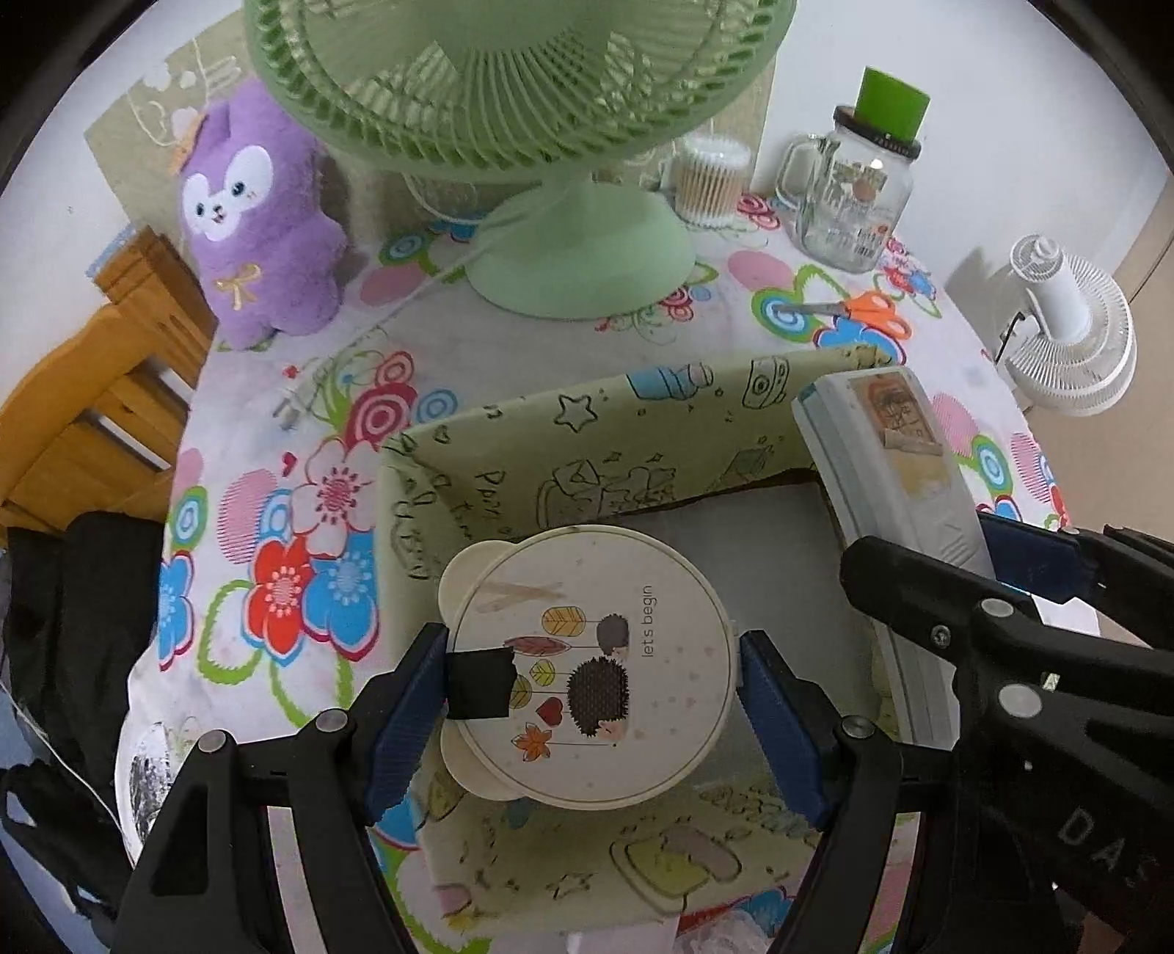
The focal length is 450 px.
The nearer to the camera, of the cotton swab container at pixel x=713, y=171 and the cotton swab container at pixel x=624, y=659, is the cotton swab container at pixel x=624, y=659.
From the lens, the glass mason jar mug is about 227 millimeters away.
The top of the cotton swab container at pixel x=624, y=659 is 97 millimeters above the tabletop.
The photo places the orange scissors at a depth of 283 millimeters.
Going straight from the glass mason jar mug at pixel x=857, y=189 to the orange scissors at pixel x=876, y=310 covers 101 millimeters.
